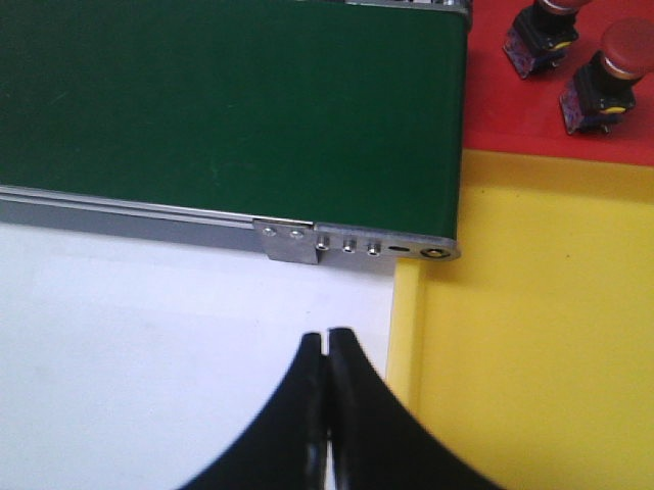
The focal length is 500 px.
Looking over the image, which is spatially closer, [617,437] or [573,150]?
[617,437]

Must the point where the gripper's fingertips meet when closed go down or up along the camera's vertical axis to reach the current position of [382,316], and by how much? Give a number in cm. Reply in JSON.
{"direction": "down", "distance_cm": 2.2}

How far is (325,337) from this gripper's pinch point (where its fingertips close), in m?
0.182

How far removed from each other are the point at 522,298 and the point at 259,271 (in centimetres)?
17.1

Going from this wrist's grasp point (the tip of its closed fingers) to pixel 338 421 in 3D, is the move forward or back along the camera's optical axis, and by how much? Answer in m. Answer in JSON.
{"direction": "back", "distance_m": 0.030}

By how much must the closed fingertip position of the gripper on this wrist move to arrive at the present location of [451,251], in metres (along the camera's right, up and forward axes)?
(0.065, 0.022, 0.153)

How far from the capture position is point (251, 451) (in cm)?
7.0

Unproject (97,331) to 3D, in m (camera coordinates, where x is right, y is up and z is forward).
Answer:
(-0.145, -0.063, 0.326)

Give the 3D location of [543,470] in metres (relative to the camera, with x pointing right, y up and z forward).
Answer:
(0.124, -0.134, 0.286)

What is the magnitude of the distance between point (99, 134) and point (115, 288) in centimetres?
10.3

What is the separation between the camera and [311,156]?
0.285 m

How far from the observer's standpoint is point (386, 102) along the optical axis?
0.295 m

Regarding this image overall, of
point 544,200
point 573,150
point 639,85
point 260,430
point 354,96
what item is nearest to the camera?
point 260,430

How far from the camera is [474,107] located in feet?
1.214

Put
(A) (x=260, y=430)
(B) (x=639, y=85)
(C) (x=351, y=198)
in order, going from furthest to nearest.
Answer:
1. (B) (x=639, y=85)
2. (C) (x=351, y=198)
3. (A) (x=260, y=430)

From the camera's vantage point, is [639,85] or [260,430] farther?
[639,85]

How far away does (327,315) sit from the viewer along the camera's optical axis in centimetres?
32.5

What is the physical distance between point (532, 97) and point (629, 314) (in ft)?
0.539

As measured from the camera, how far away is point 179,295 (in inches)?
13.07

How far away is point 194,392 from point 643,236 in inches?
11.96

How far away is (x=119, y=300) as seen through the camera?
332 mm

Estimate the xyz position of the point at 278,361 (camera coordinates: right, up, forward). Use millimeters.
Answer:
(-28, -80, 315)

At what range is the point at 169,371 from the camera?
1.035ft

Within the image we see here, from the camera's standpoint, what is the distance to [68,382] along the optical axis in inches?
12.43

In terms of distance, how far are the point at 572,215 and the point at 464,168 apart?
0.078 m

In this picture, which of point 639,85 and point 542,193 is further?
point 639,85

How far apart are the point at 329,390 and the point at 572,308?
0.274 metres
